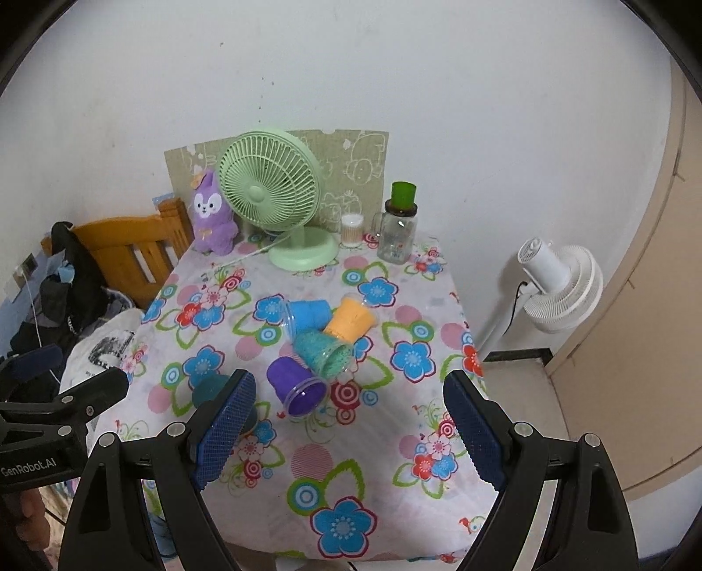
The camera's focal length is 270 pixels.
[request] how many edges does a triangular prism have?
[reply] nine edges
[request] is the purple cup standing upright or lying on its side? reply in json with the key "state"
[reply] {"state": "lying on its side"}
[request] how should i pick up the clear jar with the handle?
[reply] grip the body firmly, keep it upright
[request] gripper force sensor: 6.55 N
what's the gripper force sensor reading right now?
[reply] the gripper force sensor reads 6.55 N.
[request] How far apart are the dark teal cup at x=209, y=389 and the blue cup at x=308, y=317 in real space, point to point? Reply in plain English.
[reply] The 3D distance between the dark teal cup at x=209, y=389 and the blue cup at x=308, y=317 comes to 0.205 metres.
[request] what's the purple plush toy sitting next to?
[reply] the green fan
[request] Looking at this photo, is the spot at x=451, y=283 or the blue cup at x=308, y=317 farther from where the picture was taken? Reply in plain English.
[reply] Ranking the spot at x=451, y=283 and the blue cup at x=308, y=317 by depth, the farther comes out as the spot at x=451, y=283.
